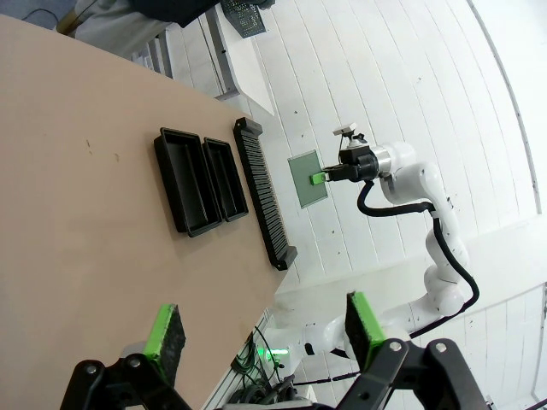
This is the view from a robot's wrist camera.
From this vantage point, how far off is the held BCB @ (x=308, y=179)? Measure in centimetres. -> Close to 69.6 cm.
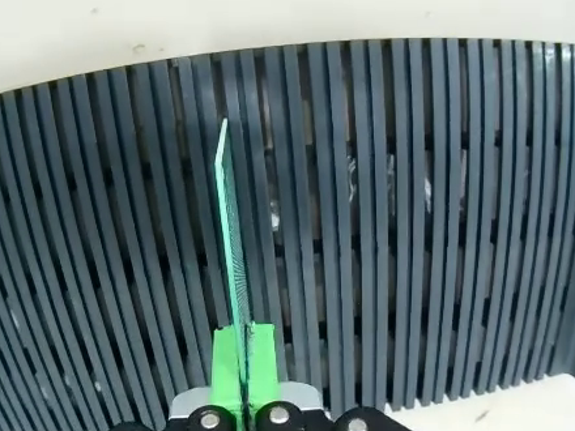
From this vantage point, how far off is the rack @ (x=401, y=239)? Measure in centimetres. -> Close to 19.1 cm.
